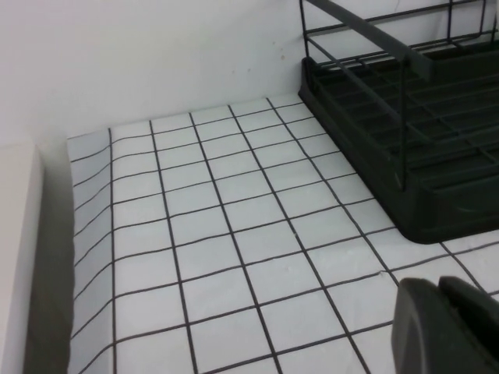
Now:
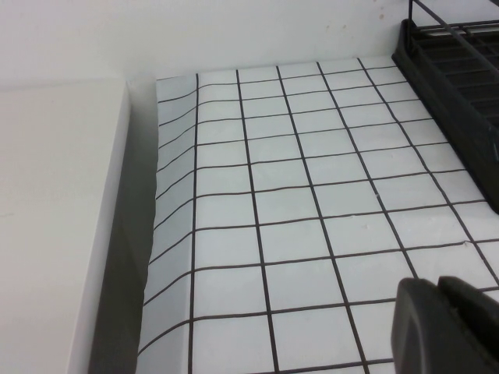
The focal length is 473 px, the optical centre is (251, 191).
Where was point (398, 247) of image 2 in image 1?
[318, 286]
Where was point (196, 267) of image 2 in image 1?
[118, 338]
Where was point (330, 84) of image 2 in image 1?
[243, 126]
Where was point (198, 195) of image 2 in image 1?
[117, 257]
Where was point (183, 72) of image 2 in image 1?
[95, 128]
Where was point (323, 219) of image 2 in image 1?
[246, 266]
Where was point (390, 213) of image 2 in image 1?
[309, 252]
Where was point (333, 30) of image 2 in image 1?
[239, 74]
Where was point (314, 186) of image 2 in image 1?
[234, 233]
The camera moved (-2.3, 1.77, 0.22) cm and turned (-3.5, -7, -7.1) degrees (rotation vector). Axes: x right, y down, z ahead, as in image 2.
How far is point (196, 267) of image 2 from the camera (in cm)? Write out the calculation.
Same point in image 1: (118, 338)
Lens distortion: small
Without the rotation = (118, 338) rotated by (3.5, 7, 7.1) degrees = (166, 290)
Parallax in x = 166 - 196 = -30 px
Pixels from centre = 166 - 251 = -85 px
Depth = (focal length × move right - pixels from centre × move ahead) / parallax = (473 × (-2.3) - (-85) × 0.22) / (-30) = (-1087.9 - (-18.7)) / (-30) = -1069.2 / (-30) = 35.6 cm
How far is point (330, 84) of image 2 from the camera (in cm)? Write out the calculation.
Same point in image 1: (243, 126)
Lens distortion: small
Without the rotation = (243, 126) rotated by (3.5, 7, 7.1) degrees = (311, 99)
Parallax in x = 311 - 330 = -19 px
Pixels from centre = 311 - 251 = 60 px
Depth = (focal length × move right - pixels from centre × move ahead) / parallax = (473 × (-2.3) - 60 × 0.22) / (-19) = (-1087.9 - 13.2) / (-19) = -1101.1 / (-19) = 58.0 cm
